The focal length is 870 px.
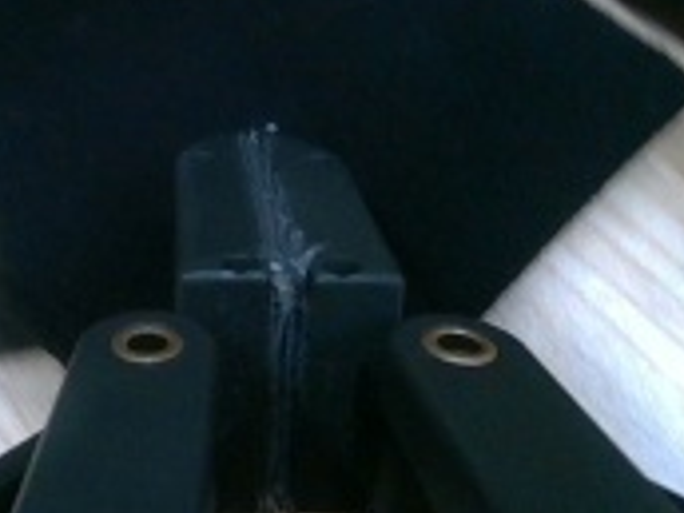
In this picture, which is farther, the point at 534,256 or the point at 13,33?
the point at 534,256

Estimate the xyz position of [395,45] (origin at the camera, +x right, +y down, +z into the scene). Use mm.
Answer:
(7, -29, 120)

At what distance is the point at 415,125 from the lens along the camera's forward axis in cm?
10.2

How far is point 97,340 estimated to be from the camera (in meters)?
0.070

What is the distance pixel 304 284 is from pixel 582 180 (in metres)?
0.056

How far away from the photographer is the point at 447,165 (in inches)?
4.00

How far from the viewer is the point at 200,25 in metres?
0.099

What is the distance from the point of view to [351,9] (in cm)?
11.9

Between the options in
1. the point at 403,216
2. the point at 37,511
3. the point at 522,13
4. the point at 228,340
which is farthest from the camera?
the point at 522,13

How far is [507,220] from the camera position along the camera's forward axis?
10.5cm

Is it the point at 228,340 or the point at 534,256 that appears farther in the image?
the point at 534,256

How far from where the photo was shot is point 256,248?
3.10 inches

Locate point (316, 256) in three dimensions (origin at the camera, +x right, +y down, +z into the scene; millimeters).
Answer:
(-3, 0, 78)

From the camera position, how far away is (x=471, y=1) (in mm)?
128

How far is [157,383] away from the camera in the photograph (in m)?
0.067

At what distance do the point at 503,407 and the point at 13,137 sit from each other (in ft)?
0.191

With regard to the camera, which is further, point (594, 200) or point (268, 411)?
point (594, 200)

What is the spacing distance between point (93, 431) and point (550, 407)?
33 millimetres

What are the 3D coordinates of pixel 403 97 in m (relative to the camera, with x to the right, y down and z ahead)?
(0.007, -0.019, 0.106)

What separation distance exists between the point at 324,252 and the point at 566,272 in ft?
0.177

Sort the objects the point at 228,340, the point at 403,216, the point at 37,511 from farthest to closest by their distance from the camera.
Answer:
the point at 403,216 → the point at 228,340 → the point at 37,511
